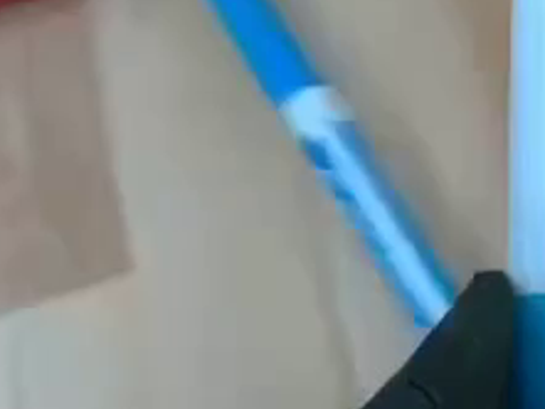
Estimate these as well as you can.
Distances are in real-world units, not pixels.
The distance from point 491,124 to point 55,141 is 0.105 metres.
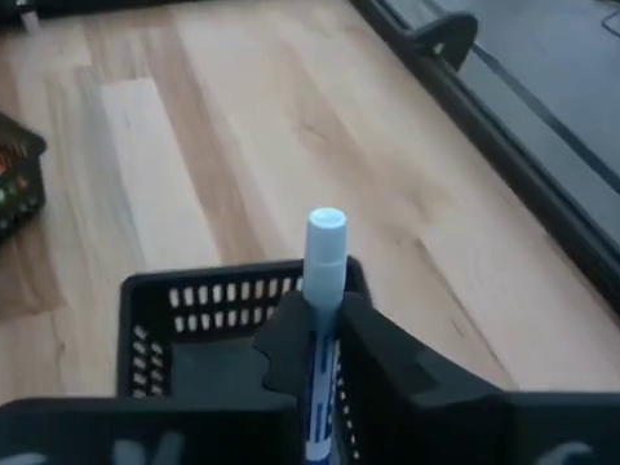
The distance from point 521,314 to point 310,151 is 0.180 metres.
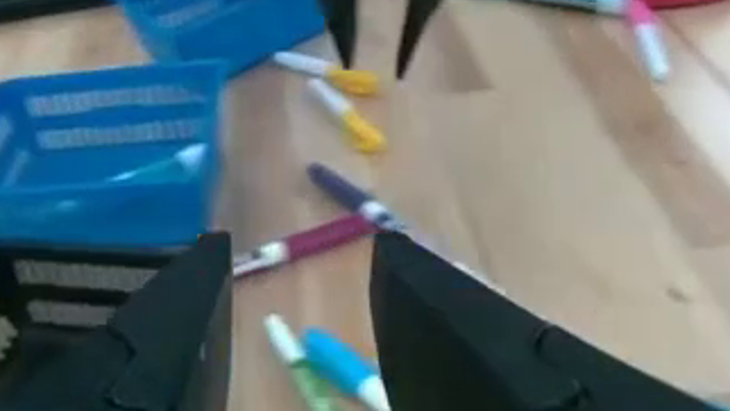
The distance from point 3,350 to point 46,332 is 0.022 metres.
